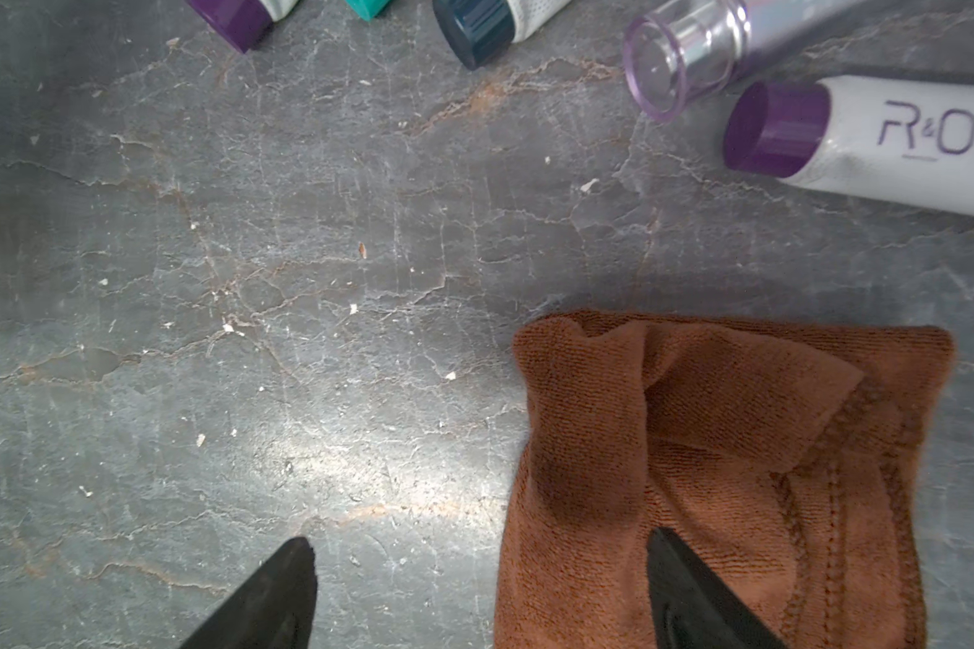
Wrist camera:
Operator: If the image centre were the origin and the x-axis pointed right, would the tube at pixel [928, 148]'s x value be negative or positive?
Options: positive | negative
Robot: positive
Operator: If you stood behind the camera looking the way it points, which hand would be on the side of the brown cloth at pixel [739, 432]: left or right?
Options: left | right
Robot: right
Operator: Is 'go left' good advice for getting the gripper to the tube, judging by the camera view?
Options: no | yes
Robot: no
